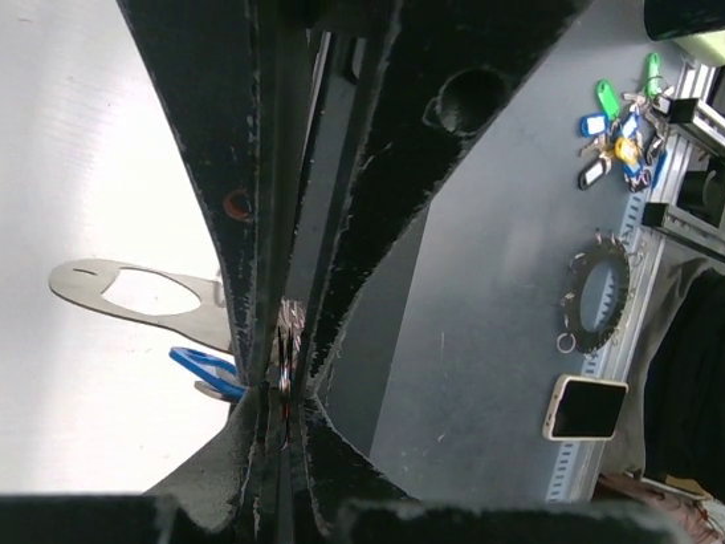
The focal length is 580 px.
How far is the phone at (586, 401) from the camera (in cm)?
74.1
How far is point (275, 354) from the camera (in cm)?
12.7
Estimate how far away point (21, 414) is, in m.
0.344
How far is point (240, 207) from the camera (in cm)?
9.2
